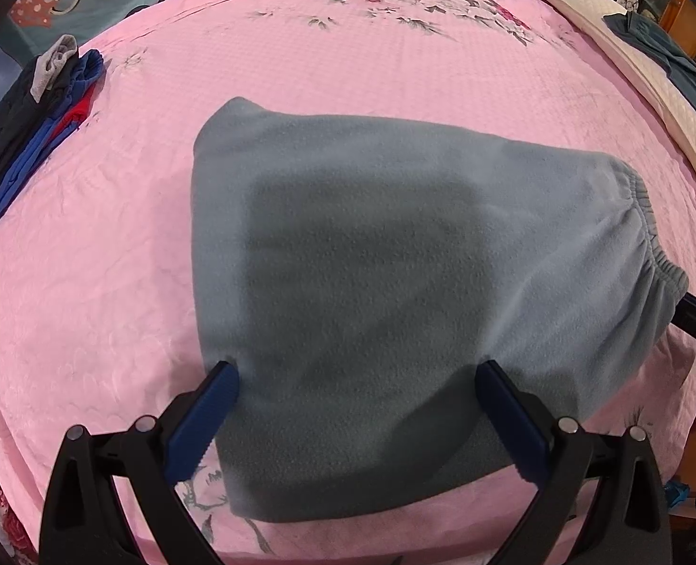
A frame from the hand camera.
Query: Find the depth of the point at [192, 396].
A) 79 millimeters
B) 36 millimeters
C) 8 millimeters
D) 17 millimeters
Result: A) 79 millimeters
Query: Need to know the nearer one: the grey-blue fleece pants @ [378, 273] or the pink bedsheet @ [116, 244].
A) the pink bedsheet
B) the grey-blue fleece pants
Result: B) the grey-blue fleece pants
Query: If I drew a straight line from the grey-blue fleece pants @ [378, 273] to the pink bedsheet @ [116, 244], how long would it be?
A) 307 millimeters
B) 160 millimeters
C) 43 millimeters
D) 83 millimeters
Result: B) 160 millimeters
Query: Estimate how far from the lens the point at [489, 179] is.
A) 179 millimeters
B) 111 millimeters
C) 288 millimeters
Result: B) 111 millimeters
